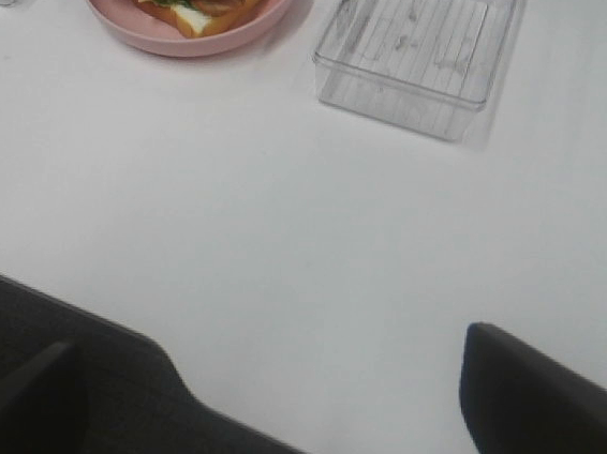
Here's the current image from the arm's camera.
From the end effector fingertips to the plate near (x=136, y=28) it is 43.6 centimeters.
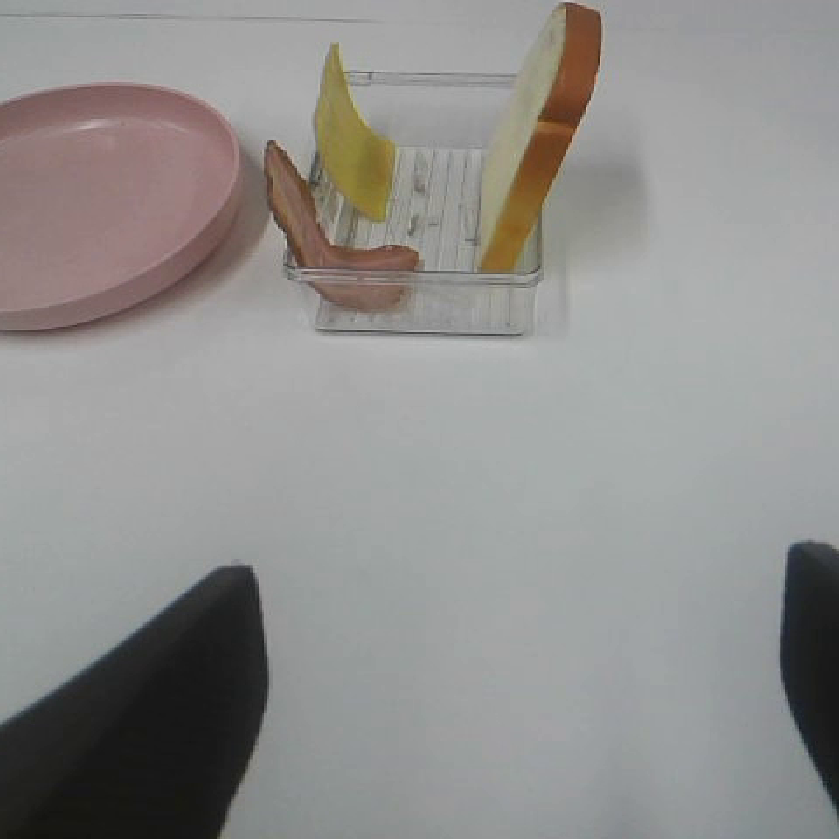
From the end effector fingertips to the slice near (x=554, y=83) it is 34.9 centimeters.
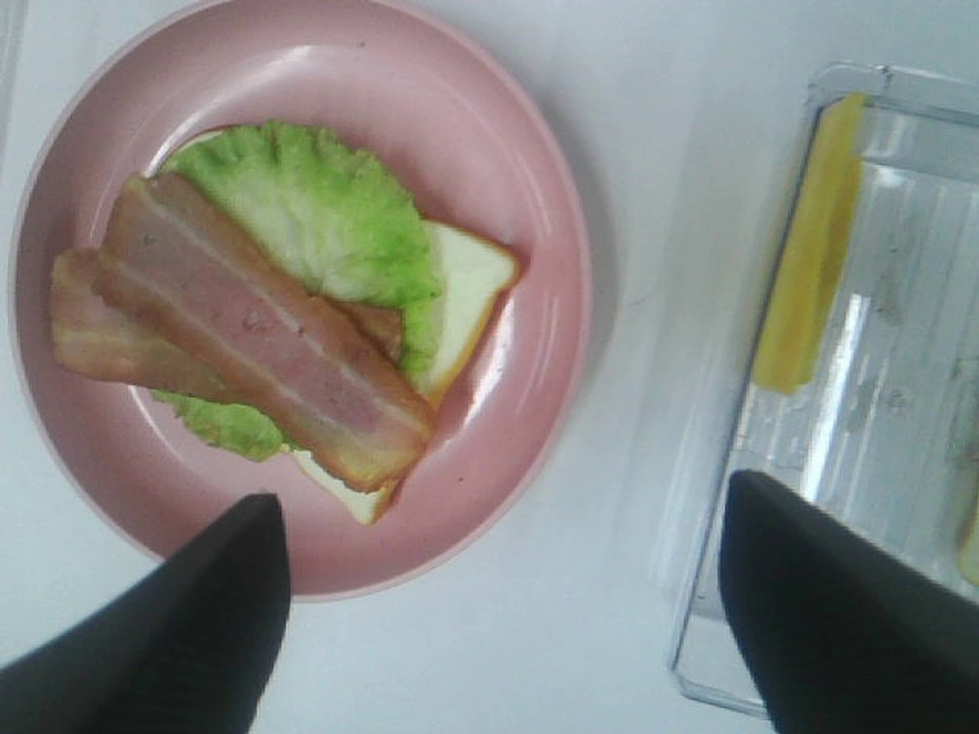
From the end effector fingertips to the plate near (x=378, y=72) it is 20.3 centimeters.
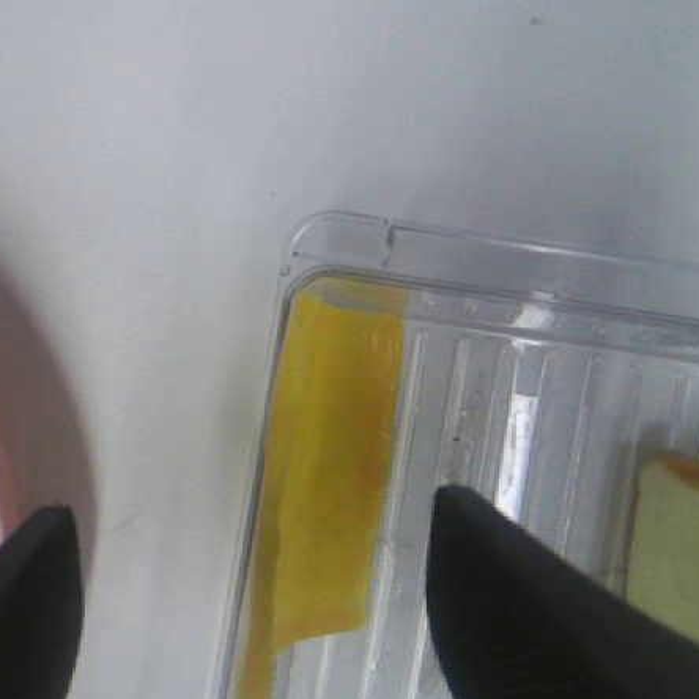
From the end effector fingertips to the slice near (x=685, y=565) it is 11.7 centimeters.
